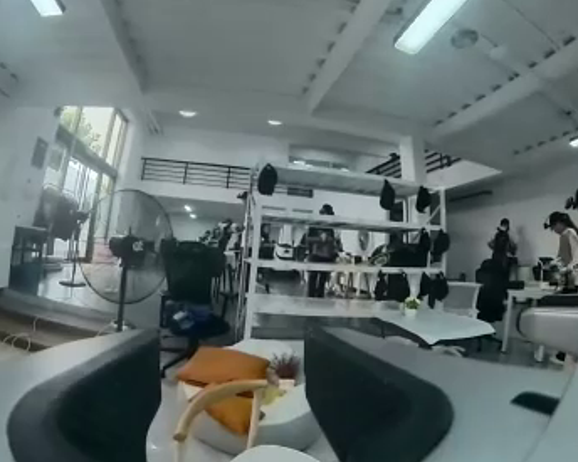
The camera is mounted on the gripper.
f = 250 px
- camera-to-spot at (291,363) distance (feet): 6
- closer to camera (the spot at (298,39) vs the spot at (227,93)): spot at (298,39)
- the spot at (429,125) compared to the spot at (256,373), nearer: spot at (256,373)
